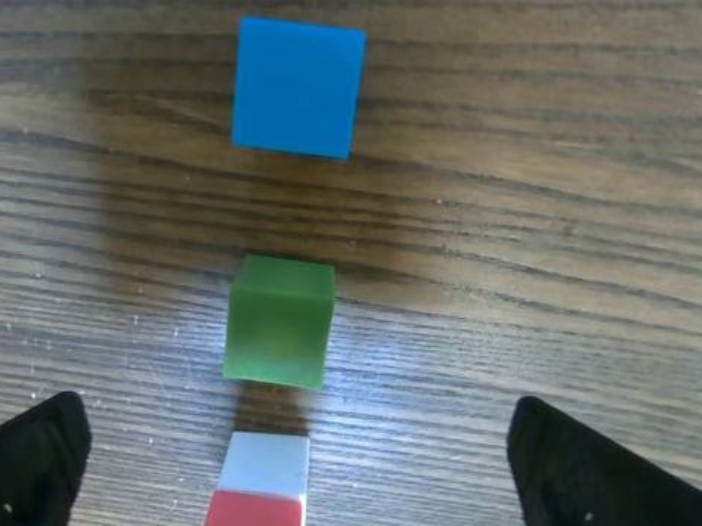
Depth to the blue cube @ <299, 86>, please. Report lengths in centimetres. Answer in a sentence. Looking through the camera, the blue cube @ <299, 86> is about 10 centimetres away.
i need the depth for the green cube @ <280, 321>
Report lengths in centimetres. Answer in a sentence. Relative to the camera, the green cube @ <280, 321> sits at a depth of 12 centimetres.
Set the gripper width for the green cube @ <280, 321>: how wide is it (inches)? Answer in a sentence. The width across the green cube @ <280, 321> works out to 1 inch.
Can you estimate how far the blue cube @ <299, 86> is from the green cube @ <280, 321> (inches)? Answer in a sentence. From the green cube @ <280, 321> to the blue cube @ <299, 86> it is 2 inches.
